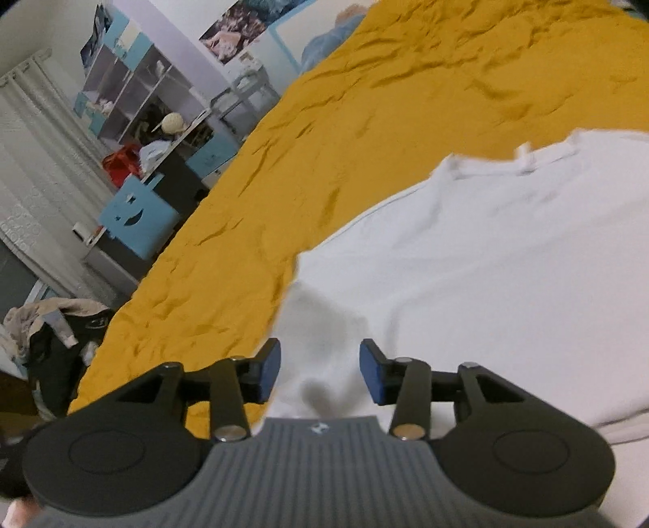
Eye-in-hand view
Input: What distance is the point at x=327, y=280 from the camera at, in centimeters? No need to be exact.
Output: Looks like 30 cm.
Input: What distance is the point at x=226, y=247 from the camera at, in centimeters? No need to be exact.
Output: Looks like 53 cm.
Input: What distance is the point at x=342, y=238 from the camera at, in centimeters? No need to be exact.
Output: Looks like 33 cm.
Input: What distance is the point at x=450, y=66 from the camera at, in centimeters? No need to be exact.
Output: Looks like 54 cm.
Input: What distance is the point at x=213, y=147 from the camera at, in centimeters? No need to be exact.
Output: Looks like 172 cm.
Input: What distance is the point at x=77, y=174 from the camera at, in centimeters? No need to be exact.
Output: Looks like 188 cm.
